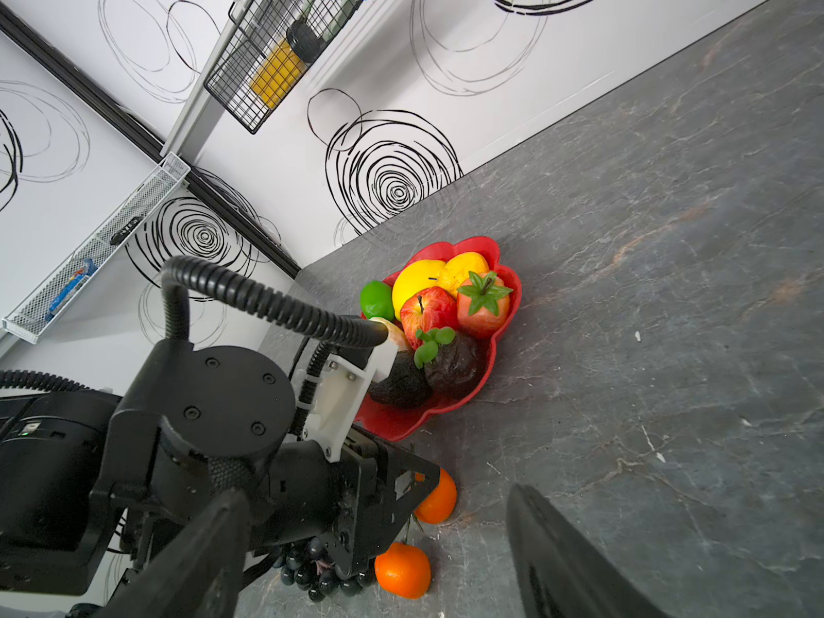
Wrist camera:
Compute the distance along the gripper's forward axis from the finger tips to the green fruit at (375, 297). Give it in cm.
About 35.6 centimeters, forward only.
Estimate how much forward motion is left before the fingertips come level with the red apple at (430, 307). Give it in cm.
Roughly 26.5 centimeters ahead of the tips.
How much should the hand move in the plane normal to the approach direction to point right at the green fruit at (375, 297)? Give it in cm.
Go 0.3 centimeters right and 11.0 centimeters down.
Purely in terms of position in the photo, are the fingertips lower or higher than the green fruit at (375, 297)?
The fingertips are lower in the photo.
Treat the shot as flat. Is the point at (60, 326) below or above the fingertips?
In the shot, the point at (60, 326) is above the fingertips.
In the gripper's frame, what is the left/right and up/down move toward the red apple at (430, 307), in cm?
You'd move 6.1 centimeters right and 7.9 centimeters down.
